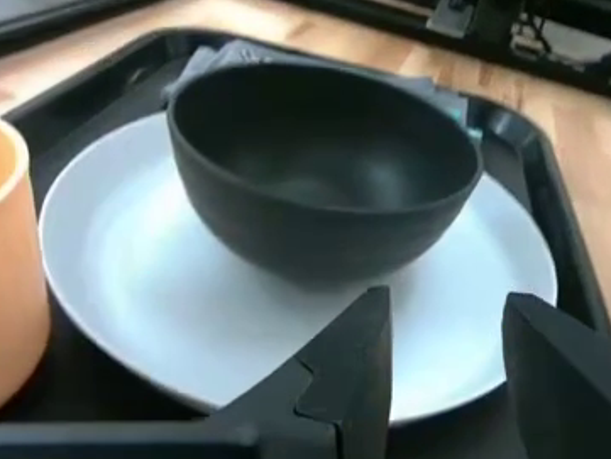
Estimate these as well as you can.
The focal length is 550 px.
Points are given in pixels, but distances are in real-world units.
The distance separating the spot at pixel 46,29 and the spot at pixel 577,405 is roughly 44 cm.
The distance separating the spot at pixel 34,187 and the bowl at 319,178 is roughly 13 cm.
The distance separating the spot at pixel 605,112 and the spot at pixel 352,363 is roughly 53 cm.
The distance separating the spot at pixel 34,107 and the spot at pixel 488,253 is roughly 25 cm.
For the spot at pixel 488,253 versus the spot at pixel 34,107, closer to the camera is the spot at pixel 488,253.
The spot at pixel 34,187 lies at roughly 28 cm from the camera.
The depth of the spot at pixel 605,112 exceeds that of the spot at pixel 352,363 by 42 cm.
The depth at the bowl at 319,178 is 29 cm.
